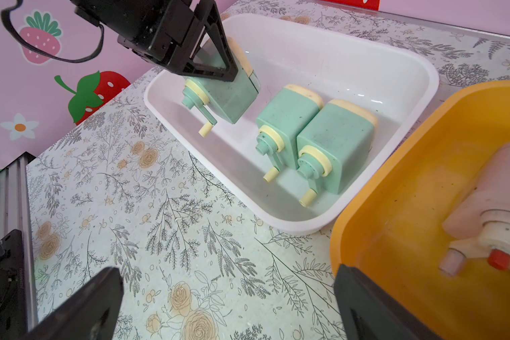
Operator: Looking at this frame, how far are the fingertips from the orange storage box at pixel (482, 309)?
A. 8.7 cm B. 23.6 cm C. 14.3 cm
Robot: B. 23.6 cm
